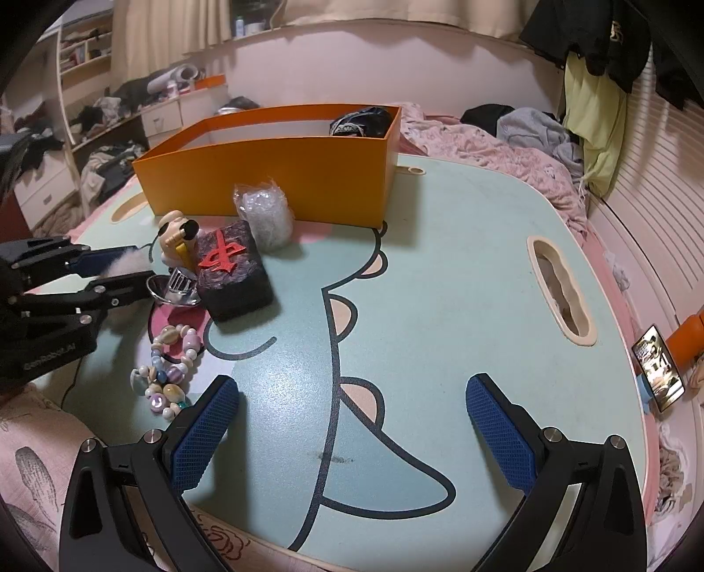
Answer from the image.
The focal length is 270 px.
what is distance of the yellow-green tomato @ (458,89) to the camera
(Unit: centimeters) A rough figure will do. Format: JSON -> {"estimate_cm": null}
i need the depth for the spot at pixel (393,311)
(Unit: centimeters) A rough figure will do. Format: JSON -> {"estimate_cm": 16}
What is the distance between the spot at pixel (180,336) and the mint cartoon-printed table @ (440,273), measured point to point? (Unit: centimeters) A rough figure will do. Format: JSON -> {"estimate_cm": 17}
